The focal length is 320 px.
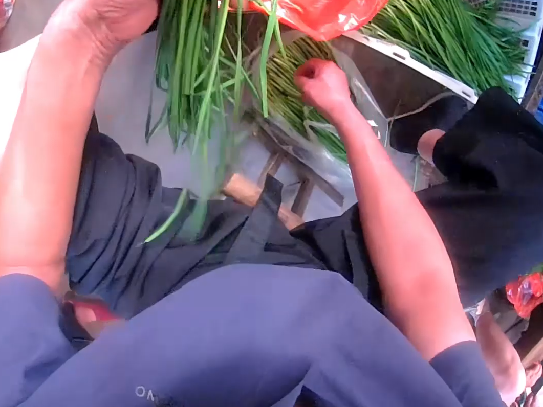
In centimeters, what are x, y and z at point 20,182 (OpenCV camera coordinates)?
(-17.9, -1.3, 17.3)

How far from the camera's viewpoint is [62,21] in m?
0.139

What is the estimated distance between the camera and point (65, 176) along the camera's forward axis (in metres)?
0.208

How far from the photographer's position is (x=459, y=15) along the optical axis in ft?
1.518

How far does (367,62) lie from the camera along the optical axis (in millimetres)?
561

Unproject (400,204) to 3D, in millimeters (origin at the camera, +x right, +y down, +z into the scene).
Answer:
(139, 3, 320)

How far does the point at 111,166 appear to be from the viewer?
0.971 ft

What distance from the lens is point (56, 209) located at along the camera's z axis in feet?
0.681

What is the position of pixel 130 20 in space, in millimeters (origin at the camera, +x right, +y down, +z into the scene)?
(-94, -125, 172)

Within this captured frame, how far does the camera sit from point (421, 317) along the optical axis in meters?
0.249

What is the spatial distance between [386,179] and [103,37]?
1.008ft

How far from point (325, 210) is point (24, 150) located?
0.589 m

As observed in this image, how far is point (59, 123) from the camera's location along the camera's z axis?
0.583ft

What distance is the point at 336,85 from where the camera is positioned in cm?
41.5
